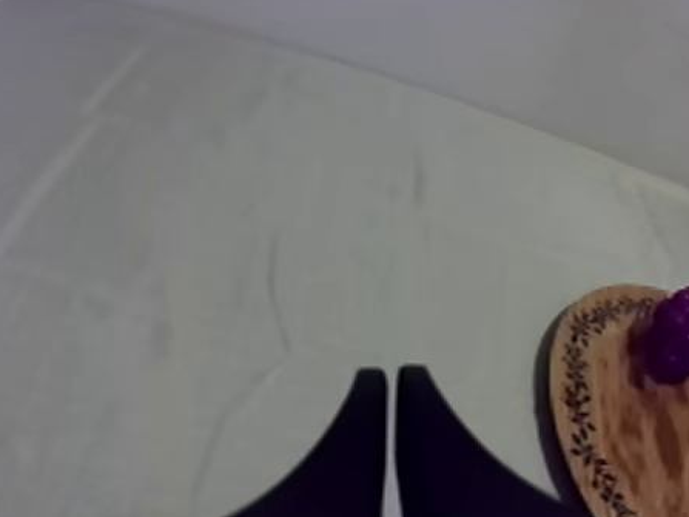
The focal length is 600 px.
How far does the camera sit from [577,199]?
22.50 inches

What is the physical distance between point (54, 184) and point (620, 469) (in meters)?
0.434

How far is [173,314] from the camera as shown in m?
0.348

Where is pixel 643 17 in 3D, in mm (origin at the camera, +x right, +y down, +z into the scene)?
(331, -273, 569)

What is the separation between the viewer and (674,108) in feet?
2.087

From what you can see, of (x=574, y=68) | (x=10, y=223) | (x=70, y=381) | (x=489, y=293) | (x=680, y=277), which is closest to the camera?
(x=70, y=381)

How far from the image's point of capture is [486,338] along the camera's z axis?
39.4 cm

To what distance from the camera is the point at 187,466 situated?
28.4 cm

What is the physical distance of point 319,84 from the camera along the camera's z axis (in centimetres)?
60.1

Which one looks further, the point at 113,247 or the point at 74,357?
the point at 113,247

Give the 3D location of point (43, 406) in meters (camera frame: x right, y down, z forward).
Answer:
(-0.163, 0.079, 0.285)

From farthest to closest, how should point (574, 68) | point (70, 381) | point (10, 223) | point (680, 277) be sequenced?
point (574, 68), point (680, 277), point (10, 223), point (70, 381)

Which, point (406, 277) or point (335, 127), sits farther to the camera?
point (335, 127)

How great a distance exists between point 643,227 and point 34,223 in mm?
563

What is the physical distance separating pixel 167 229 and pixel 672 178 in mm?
628

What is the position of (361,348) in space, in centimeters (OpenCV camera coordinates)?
(1.0, 5.5, 36.3)

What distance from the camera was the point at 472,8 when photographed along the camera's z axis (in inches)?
23.77

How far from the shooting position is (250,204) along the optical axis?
1.426 feet

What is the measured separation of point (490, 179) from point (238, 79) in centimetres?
26.5

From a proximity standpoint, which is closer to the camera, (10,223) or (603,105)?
(10,223)

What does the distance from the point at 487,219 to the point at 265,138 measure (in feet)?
0.660

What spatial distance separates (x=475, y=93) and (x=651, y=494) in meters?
0.489

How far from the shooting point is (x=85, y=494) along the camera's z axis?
259 mm
